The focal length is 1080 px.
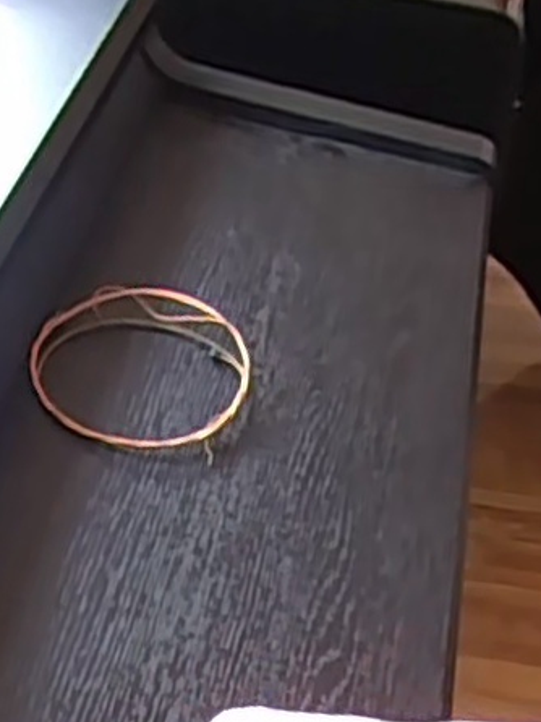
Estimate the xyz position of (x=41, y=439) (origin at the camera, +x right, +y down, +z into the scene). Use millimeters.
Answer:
(-96, 33, 446)

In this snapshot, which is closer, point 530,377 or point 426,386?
point 426,386

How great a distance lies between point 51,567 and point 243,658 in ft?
0.259

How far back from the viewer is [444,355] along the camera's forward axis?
20.26 inches

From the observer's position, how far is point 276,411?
1.547 feet

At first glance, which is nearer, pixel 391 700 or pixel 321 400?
pixel 391 700

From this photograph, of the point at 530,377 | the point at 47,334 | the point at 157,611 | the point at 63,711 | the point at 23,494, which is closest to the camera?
the point at 63,711

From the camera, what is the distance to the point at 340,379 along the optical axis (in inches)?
19.37

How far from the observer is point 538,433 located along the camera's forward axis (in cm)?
155.4

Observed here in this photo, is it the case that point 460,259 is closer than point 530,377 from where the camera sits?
Yes

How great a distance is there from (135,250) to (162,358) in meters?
0.075

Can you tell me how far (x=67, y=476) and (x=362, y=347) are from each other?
0.158 m

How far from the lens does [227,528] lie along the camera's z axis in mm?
417

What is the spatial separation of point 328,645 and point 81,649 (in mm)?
89

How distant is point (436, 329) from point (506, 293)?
1232mm

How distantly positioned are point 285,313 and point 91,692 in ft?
0.756

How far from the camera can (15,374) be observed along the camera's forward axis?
0.477 meters

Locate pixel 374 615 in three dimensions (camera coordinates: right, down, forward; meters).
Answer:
(0.039, 0.095, 0.396)

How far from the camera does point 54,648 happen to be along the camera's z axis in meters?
0.363

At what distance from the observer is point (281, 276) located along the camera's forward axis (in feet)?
1.790

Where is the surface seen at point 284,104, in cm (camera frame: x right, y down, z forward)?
(0.7, -14.6, 65.1)

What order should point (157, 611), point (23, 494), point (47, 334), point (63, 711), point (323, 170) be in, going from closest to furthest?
1. point (63, 711)
2. point (157, 611)
3. point (23, 494)
4. point (47, 334)
5. point (323, 170)

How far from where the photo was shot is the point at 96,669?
1.179 feet
